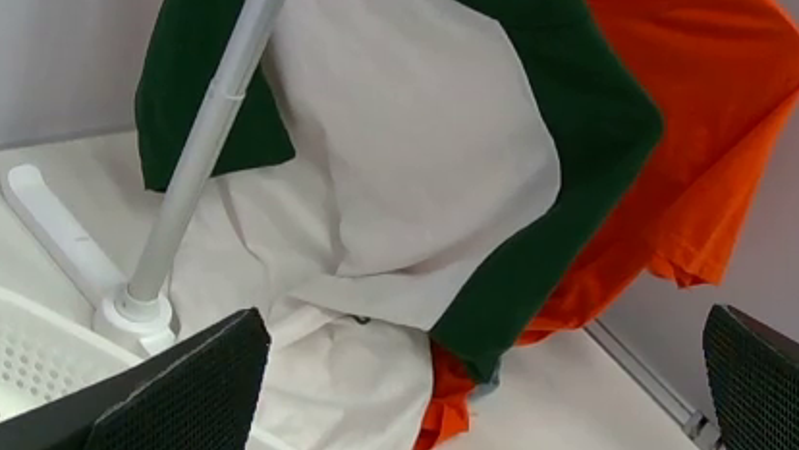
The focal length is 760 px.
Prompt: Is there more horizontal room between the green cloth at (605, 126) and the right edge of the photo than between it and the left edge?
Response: No.

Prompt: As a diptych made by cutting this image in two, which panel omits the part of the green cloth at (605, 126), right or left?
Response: Left.

